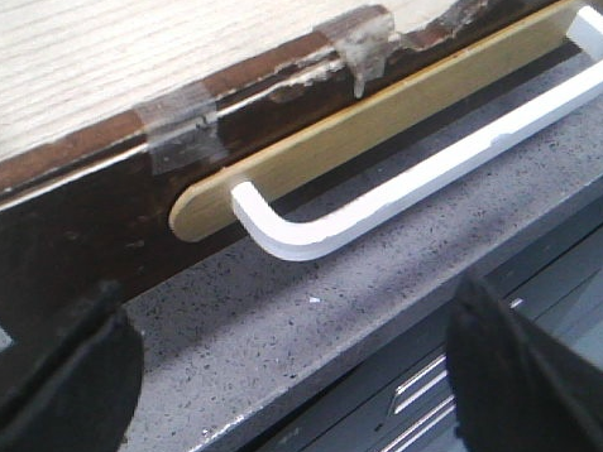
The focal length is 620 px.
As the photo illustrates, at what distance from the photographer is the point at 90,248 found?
0.17 m

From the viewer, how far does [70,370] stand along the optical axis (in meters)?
0.09

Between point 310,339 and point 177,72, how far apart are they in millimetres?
148

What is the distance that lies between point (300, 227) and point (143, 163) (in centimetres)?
4.9

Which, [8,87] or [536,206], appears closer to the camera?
[8,87]

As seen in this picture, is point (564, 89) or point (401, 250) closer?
point (564, 89)

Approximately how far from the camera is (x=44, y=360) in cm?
8.3

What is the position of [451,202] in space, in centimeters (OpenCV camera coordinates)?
(8.8, -1.4, 36.5)

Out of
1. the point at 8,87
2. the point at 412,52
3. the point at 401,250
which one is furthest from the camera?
the point at 401,250

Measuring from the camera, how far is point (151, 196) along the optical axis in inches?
6.72

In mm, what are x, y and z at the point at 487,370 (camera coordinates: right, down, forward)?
(29, 23, 101)

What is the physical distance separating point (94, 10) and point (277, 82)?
15.2 cm

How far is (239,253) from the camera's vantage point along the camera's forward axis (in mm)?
345

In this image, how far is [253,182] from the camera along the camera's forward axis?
0.619 feet

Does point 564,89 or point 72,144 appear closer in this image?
point 72,144

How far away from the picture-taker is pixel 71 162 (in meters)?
0.15

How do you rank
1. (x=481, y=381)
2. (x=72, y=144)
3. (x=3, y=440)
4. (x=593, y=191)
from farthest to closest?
1. (x=593, y=191)
2. (x=72, y=144)
3. (x=481, y=381)
4. (x=3, y=440)

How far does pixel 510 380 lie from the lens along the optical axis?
3.68 inches

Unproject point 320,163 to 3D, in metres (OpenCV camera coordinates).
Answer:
(0.006, -0.020, 0.202)

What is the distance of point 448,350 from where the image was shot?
0.383ft

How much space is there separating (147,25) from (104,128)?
13.6 cm

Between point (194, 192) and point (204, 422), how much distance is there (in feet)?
0.52
